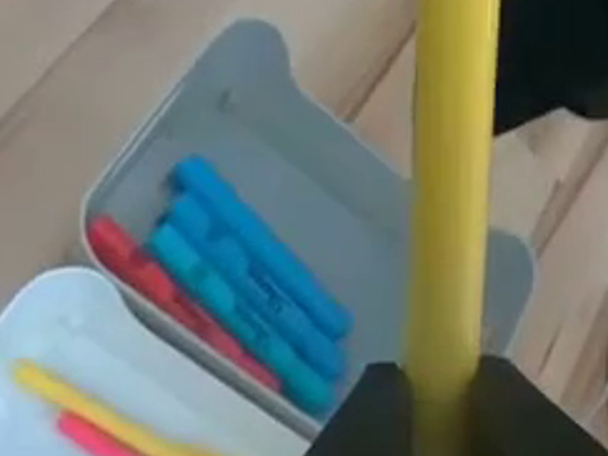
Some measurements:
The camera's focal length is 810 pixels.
The distance between the lens and pixel (304, 116) is 40.7 centimeters.
The estimated distance from pixel (304, 116) to pixel (61, 372) is 16.7 centimeters.
From the lens, pixel (406, 409) is about 8.7 centimeters away.
